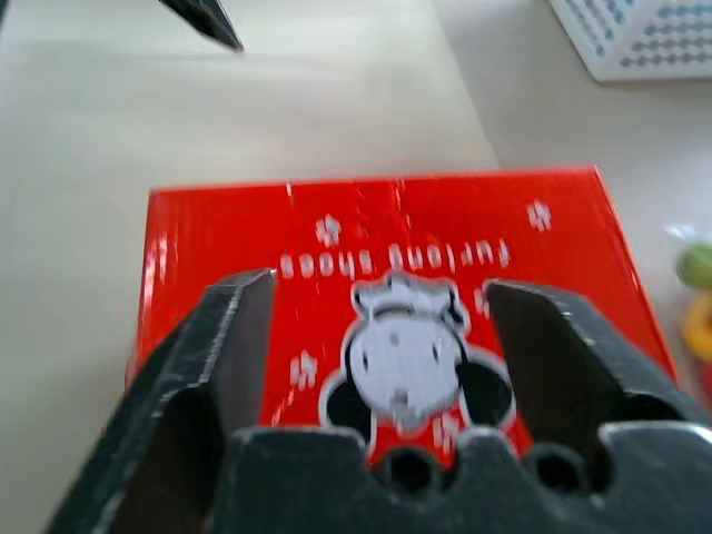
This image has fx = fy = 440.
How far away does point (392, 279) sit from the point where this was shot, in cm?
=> ~16.5 cm
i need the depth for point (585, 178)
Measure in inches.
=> ~7.6 in
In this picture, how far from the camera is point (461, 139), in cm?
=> ~29.7 cm
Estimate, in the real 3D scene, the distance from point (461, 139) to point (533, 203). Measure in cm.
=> ~12.6 cm
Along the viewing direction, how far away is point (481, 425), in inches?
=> ~5.7 in
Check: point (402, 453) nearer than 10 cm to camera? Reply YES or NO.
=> YES
